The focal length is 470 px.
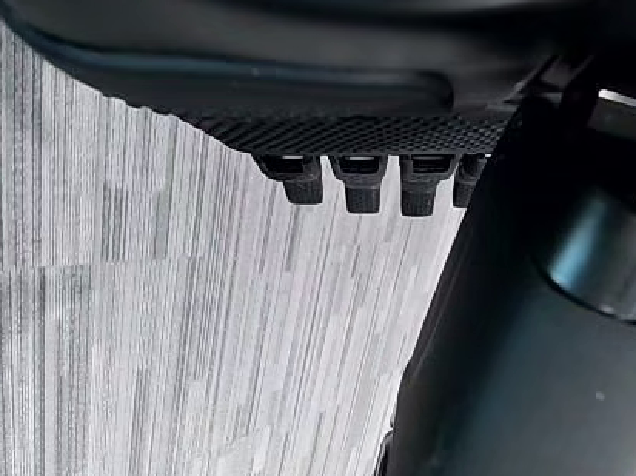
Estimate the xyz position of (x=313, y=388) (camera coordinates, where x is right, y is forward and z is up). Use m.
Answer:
(-0.008, 1.304, -0.418)

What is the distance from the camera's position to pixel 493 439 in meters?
0.071

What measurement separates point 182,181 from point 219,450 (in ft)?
2.155

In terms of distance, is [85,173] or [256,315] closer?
[85,173]

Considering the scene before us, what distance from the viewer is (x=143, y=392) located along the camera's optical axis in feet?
2.974

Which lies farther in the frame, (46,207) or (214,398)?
(214,398)

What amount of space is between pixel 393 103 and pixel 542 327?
3.8 centimetres

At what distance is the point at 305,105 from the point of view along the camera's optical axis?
0.231 ft

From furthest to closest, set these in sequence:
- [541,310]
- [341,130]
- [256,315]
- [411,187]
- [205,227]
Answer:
[256,315], [205,227], [411,187], [341,130], [541,310]

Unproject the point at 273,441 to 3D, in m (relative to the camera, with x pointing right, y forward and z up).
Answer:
(-0.112, 1.261, -0.537)

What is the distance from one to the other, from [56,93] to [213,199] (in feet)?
0.899

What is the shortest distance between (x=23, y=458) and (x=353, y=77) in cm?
93.3

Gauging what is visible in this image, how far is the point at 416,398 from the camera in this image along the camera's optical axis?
83mm

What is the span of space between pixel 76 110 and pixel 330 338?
2.683ft

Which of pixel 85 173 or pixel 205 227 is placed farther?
pixel 205 227

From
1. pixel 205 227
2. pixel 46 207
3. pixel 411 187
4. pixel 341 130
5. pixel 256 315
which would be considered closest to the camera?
pixel 341 130

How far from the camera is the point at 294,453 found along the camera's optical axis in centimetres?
135.6

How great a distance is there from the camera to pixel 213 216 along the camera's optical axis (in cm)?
86.6

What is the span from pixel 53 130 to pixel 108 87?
0.672m

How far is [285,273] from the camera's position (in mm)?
1052

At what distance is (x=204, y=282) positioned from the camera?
90.6cm

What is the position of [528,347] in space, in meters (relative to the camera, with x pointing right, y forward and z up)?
(0.030, 0.063, -0.016)

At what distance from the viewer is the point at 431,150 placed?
11.1cm
